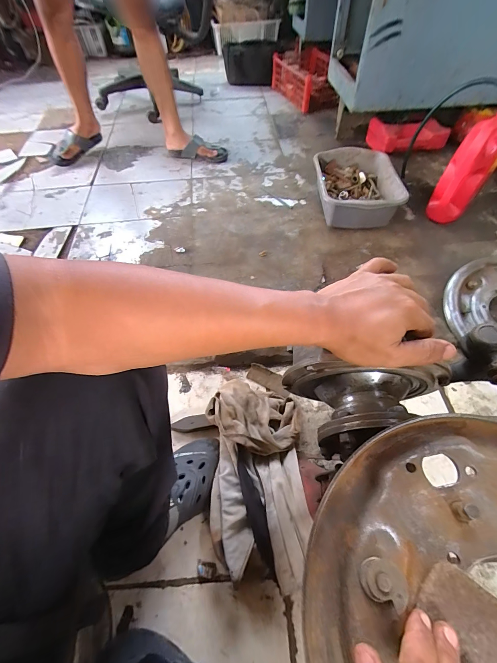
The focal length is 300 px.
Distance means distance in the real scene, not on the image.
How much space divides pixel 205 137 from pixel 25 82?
0.984m

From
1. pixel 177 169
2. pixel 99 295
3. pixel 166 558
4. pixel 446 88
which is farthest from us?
pixel 177 169

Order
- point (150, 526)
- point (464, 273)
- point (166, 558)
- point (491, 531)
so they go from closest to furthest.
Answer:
point (491, 531)
point (150, 526)
point (166, 558)
point (464, 273)

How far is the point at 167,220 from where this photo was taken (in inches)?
39.87

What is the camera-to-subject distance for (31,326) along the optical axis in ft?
0.628

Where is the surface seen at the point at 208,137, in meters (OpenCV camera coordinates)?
(-0.171, -0.820, 1.249)

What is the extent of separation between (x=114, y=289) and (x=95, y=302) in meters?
0.015

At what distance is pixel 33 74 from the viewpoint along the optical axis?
1.449 m

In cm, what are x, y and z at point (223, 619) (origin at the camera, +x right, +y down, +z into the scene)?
(-4.1, 46.8, 48.0)

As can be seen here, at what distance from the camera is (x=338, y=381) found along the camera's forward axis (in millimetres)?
354

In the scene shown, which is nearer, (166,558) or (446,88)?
(166,558)

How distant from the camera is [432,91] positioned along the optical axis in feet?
3.030

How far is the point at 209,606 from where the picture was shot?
0.489 meters

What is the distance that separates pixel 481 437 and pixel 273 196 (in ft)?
3.256

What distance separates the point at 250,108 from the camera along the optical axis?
133.2 centimetres

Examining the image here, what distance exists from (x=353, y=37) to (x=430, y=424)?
1.269 m

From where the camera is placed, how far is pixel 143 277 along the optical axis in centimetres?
22.0

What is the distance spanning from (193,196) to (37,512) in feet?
3.465

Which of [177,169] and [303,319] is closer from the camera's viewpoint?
[303,319]

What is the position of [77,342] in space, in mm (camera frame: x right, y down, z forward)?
(-120, 7, 207)

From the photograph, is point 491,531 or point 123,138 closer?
point 491,531

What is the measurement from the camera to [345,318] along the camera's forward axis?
0.862 feet

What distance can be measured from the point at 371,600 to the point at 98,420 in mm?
251
